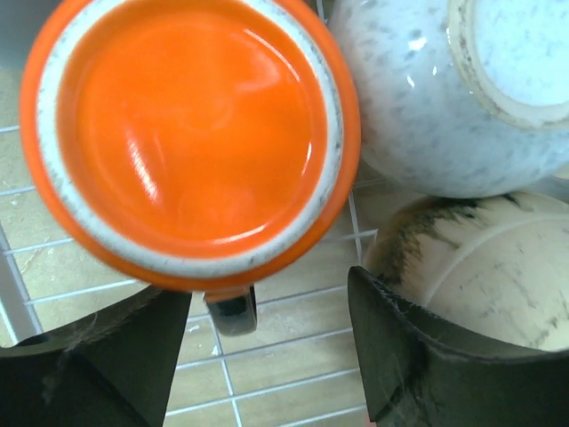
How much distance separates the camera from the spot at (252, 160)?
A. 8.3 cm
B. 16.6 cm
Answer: A
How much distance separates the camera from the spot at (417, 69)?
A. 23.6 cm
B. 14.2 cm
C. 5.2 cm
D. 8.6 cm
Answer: D
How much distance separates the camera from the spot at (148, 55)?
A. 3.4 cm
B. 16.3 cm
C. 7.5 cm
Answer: C
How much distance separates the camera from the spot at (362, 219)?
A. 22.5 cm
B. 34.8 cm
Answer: A
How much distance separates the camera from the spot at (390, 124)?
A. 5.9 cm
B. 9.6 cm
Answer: B
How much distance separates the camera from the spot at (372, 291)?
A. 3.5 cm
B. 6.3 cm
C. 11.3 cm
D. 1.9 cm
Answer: C
